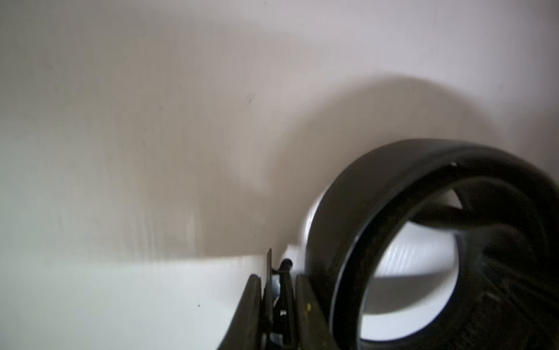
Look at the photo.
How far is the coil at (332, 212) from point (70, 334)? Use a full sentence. The distance of the coil at (332, 212) from point (70, 334) is about 15.2 centimeters.
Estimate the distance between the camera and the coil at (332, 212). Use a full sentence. The z-distance from the camera to the coil at (332, 212) is 9.6 centimeters.
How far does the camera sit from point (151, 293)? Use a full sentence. The distance between the lens and point (151, 293) is 10.7 centimeters.
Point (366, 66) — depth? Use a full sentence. Measured from the camera, point (366, 66) is 8.8 centimeters away.
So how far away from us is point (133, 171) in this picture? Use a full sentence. Point (133, 171) sits 8.7 centimeters from the camera.
